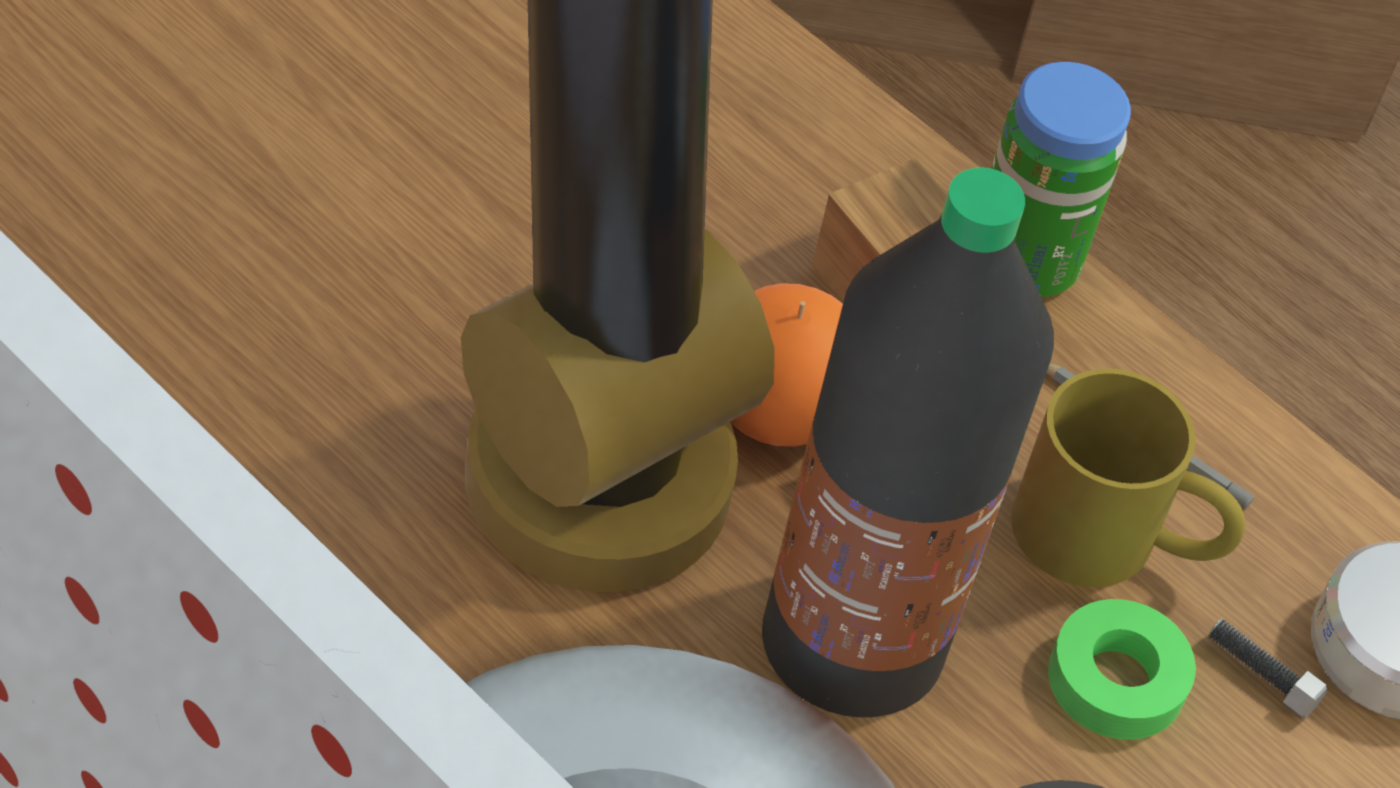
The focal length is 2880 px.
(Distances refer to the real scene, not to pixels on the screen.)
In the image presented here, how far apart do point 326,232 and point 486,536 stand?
20.6 centimetres

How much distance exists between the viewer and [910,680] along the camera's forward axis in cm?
131.5

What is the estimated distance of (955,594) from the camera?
1.27m

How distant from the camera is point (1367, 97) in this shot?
8.538 feet

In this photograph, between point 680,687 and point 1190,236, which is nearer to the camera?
point 680,687

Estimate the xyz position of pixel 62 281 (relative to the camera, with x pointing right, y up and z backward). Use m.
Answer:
(-0.316, 0.056, -1.430)

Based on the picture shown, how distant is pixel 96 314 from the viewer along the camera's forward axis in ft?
4.66

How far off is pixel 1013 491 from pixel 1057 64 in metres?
0.21

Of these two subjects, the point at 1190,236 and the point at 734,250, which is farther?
the point at 1190,236

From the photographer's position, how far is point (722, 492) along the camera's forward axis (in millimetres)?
1358

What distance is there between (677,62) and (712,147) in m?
0.38

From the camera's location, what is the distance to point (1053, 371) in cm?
146.5

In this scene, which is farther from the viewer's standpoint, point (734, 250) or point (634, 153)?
point (734, 250)

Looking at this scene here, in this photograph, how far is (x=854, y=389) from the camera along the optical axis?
3.842ft

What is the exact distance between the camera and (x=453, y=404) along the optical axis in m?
1.41

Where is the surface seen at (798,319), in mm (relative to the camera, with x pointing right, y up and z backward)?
(47, 36, -1377)

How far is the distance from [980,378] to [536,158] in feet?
0.71
